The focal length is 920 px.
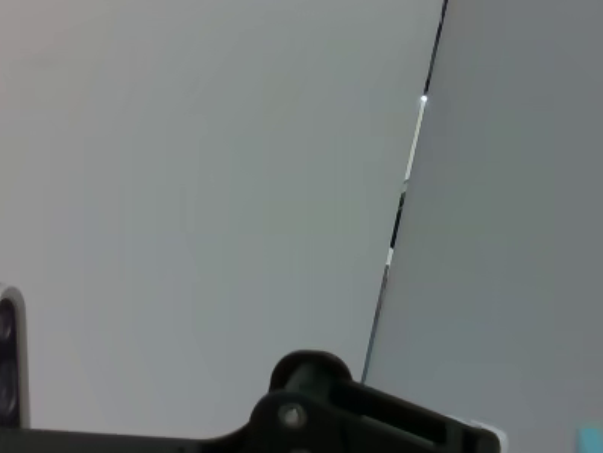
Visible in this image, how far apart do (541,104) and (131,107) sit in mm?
314

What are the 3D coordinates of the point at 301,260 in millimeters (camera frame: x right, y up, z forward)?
(0, -29, 784)

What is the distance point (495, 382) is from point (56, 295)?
335mm

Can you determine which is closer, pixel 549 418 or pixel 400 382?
pixel 549 418

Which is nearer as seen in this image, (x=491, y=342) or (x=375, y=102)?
(x=491, y=342)

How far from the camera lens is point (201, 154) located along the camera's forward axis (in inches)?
29.19

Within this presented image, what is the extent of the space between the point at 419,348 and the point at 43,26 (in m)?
0.390

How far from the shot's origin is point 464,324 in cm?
72.6

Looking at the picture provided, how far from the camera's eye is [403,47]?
0.803 metres

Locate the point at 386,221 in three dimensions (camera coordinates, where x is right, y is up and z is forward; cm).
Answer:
(7.5, 0.5, 81.3)

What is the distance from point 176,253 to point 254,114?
12.8cm

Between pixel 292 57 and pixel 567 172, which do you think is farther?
pixel 292 57

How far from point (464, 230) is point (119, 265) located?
0.276 m

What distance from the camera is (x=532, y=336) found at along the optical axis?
65.2cm

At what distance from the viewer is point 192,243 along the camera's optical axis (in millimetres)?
746

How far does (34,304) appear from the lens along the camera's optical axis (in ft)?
2.310

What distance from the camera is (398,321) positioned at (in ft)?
2.656

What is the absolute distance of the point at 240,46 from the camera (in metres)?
0.746

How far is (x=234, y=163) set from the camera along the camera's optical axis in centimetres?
75.3

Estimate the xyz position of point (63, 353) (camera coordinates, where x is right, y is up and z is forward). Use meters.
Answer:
(-0.179, -0.096, 0.716)

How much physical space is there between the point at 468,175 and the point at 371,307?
14.9cm
